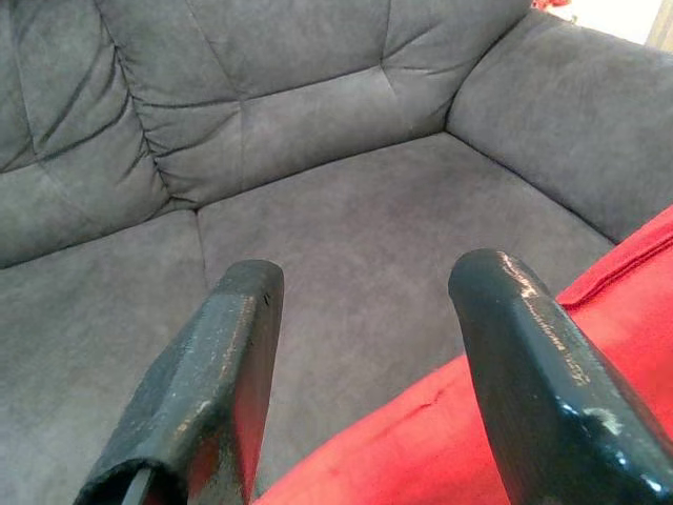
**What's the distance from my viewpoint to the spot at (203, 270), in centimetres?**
54.9 cm, roughly.

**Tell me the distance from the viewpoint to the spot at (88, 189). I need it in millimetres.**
Depth: 608 mm.

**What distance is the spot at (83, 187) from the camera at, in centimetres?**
Roughly 60.5 cm.

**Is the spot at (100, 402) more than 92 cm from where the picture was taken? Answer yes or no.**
no

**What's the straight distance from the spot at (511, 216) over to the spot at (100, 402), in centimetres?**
I get 50.5 cm.

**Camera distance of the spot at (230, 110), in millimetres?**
639 mm.

